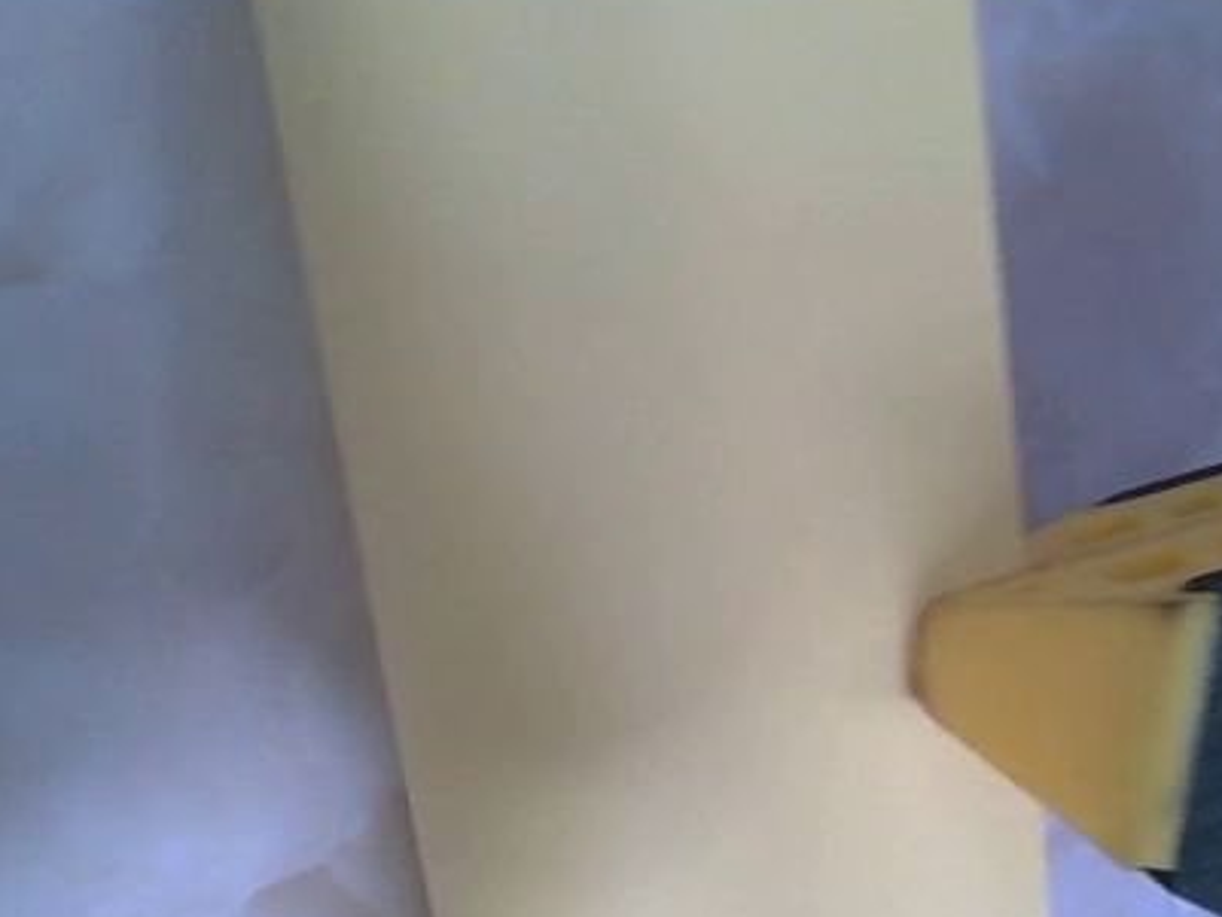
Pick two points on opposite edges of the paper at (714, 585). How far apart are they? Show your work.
Physical size ≈ 8.2 cm
Edges: (377, 616), (1014, 558)
Apparent size = √((1014 − 377)² + (616 − 558)²) = 640 px
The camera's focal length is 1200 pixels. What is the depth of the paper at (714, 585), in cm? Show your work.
Distance = focal length × physical size / apparent size = 1200 × 8.2 / 640 = 15.4 cm
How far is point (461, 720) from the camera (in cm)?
13.9
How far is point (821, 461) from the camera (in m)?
0.154
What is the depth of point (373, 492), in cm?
13.1
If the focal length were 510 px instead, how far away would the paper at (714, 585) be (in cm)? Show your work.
Distance = focal length × physical size / apparent size = 510 × 8.2 / 640 = 6.5 cm
